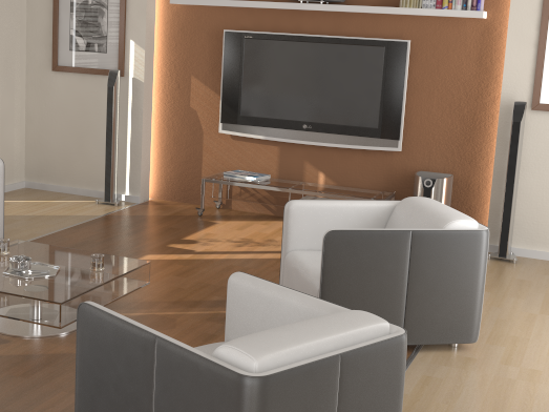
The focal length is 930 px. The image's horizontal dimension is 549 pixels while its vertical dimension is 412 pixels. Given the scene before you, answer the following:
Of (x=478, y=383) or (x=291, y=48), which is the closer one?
(x=478, y=383)

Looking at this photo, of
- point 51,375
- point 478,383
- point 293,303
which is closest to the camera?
point 293,303

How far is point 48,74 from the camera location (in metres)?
8.34

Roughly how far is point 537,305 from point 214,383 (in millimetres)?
3618

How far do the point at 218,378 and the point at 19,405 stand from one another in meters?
1.54

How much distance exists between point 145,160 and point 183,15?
1314mm

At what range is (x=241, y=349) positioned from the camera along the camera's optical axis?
2.78m

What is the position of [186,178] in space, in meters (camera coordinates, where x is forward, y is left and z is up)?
(8.30, 0.79, 0.25)

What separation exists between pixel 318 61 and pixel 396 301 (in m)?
3.29

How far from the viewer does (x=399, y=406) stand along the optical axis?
10.4ft

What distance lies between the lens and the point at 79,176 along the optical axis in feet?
27.6

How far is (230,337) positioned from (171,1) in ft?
15.5

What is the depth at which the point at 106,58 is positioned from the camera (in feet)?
26.6

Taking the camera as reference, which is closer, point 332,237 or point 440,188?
point 332,237

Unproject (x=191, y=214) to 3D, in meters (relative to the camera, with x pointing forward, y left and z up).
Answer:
(7.87, 0.70, -0.08)

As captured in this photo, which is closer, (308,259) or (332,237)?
(332,237)

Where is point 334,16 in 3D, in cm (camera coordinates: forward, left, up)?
(760, -49, 155)

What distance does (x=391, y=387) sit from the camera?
3.12m

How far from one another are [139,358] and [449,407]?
176 centimetres

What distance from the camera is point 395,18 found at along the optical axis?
24.4 feet

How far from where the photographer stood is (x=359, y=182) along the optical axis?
7.75m

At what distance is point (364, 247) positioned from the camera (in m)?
4.68

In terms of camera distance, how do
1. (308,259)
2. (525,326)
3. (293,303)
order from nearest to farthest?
(293,303)
(308,259)
(525,326)
